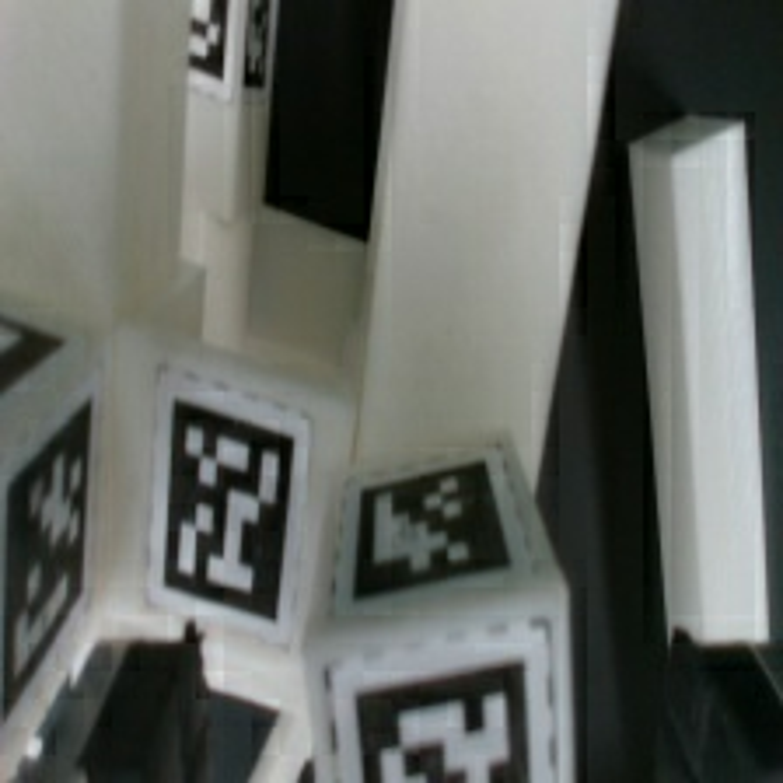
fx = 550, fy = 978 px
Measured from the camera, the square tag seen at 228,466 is 93 millimeters away.
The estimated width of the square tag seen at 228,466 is 25 millimeters.
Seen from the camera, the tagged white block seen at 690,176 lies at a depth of 153 millimeters.
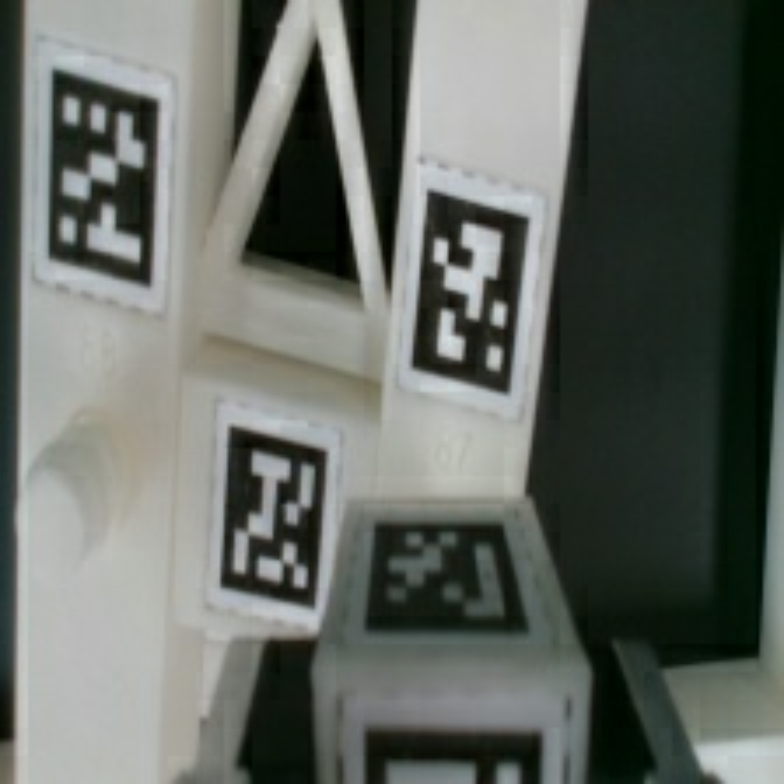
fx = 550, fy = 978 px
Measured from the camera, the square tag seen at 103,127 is 98 millimeters away.
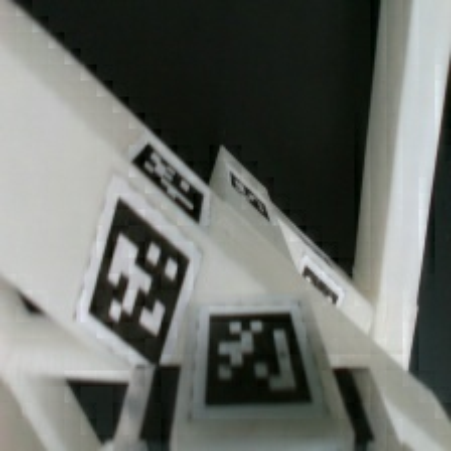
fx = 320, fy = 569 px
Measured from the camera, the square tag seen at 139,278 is 82 millimeters away.
